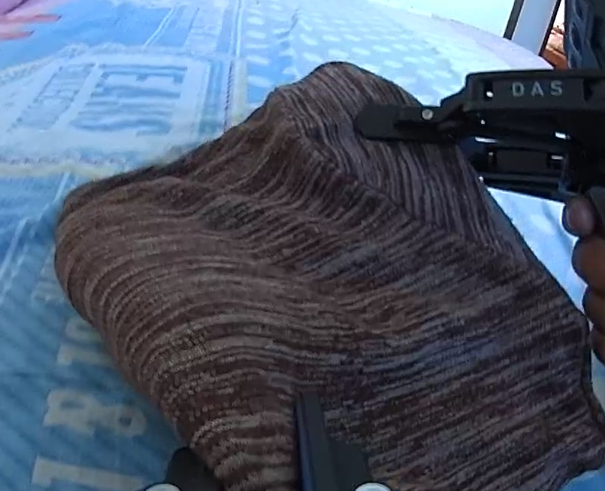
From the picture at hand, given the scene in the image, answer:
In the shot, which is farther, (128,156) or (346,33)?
(346,33)

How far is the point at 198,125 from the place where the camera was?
1.307ft

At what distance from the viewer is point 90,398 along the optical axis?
0.589 feet

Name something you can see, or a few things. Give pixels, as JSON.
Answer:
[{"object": "brown knit garment", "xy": [319, 292]}]

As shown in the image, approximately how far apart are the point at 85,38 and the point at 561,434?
0.691m

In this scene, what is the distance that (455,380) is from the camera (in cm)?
14.9

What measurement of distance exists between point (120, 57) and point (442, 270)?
499 mm

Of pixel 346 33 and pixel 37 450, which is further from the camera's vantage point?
pixel 346 33

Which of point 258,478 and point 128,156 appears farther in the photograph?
point 128,156

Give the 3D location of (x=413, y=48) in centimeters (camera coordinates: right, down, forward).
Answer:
(21.4, -37.6, 80.0)

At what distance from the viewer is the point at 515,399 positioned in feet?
0.496

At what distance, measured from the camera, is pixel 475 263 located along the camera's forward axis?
0.183 meters

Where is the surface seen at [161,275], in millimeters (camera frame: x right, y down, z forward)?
(-42, 9, 132)

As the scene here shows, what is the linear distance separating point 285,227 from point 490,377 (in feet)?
0.320

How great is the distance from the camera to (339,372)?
0.132 m

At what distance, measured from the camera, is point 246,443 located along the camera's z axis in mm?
89

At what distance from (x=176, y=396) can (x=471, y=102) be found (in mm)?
146

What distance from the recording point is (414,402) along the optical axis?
0.457 feet
